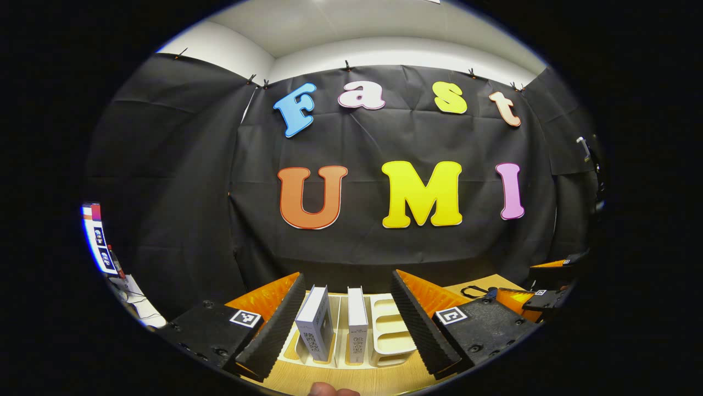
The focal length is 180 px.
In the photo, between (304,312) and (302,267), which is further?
(302,267)

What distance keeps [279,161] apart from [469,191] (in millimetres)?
796

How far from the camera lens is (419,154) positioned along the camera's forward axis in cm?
61.8

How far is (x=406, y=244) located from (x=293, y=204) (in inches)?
18.62

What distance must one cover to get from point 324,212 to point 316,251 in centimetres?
17.8

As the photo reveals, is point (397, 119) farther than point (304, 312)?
Yes

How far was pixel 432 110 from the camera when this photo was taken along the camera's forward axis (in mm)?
625

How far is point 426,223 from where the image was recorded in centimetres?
61.0

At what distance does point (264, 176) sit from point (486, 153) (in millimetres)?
976

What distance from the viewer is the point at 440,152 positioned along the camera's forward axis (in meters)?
0.609

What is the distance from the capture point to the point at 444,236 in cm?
60.0

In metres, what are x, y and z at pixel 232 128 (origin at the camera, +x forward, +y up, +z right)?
(0.641, 0.400, -0.584)

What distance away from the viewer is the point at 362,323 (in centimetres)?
21.4

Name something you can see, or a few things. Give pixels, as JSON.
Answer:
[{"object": "white slotted plastic bookshelf", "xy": [387, 335]}]

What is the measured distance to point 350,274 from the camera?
648 millimetres

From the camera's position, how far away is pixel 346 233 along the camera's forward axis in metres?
0.645

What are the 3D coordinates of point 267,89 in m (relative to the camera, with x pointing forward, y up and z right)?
(0.724, 0.718, -0.476)
